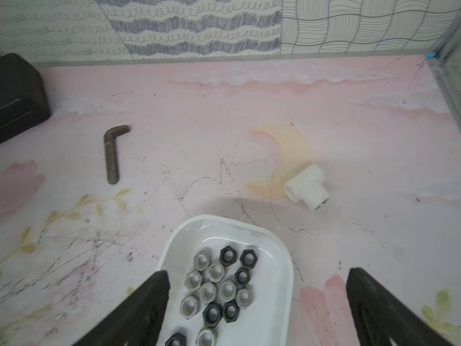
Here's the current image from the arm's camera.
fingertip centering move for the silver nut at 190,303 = left 9 centimeters and down 19 centimeters
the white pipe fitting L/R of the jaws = right
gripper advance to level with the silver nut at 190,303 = 11 centimeters
